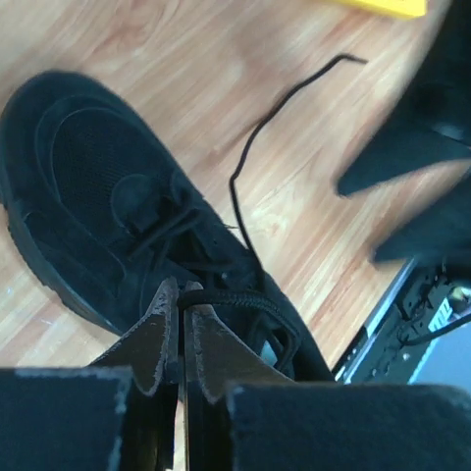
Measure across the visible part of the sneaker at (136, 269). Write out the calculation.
Actual span ≈ 10.1 cm
Edge pixels: (84, 317), (208, 204)
Span in pixels = √((208 - 84)² + (317 - 204)²) = 168 px
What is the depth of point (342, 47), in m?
0.379
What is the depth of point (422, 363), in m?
0.521
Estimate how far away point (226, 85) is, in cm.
32.0
